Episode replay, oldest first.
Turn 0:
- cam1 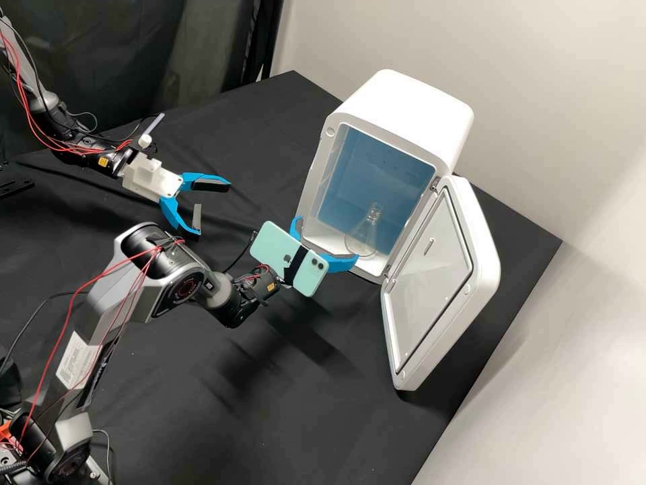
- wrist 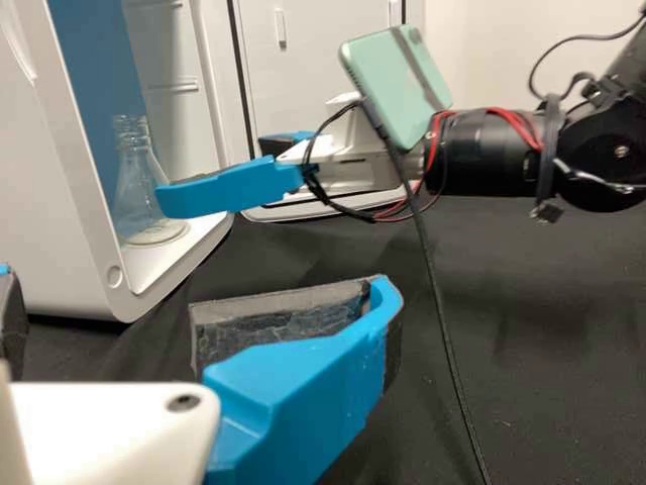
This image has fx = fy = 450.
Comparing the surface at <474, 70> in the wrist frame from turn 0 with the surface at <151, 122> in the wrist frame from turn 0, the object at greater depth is the surface at <474, 70> in the wrist frame from turn 0.
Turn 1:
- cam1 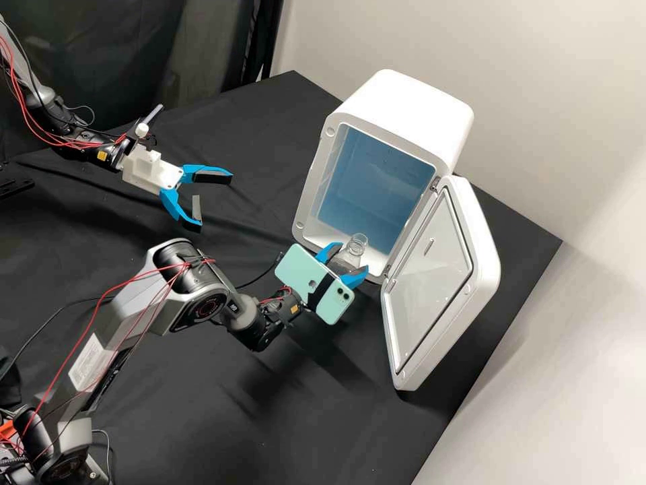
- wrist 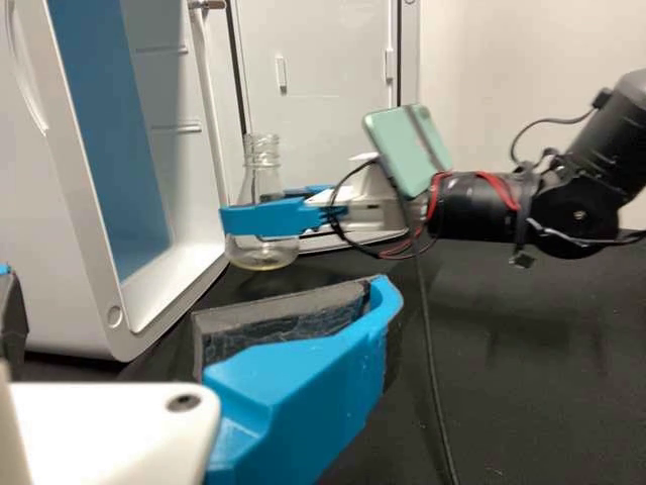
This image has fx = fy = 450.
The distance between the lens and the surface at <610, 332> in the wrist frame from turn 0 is 36.5 centimetres.
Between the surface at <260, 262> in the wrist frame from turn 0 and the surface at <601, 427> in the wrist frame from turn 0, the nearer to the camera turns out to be the surface at <601, 427> in the wrist frame from turn 0.
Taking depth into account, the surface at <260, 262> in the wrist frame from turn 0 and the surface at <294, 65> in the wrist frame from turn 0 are 24.5 centimetres apart.
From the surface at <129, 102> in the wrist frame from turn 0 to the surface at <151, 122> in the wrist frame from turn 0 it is 3.6 centimetres.
